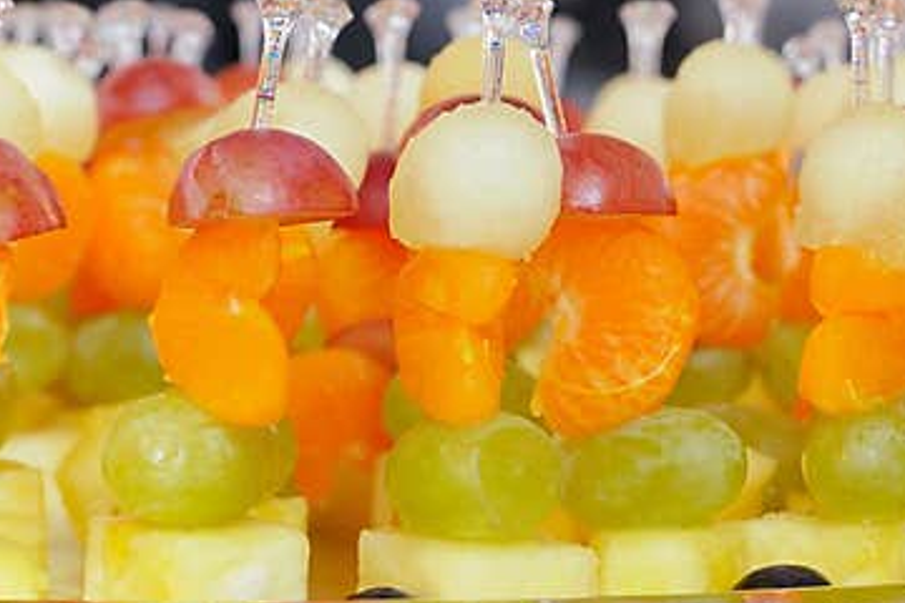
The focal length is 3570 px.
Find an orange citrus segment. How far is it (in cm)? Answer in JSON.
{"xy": [617, 330], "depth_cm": 46.3}
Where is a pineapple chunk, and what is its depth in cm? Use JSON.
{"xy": [478, 569], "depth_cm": 44.2}
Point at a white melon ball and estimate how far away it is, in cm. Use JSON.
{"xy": [878, 189], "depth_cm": 46.6}
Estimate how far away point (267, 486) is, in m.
0.46
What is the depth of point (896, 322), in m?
0.48
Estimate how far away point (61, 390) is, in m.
0.54
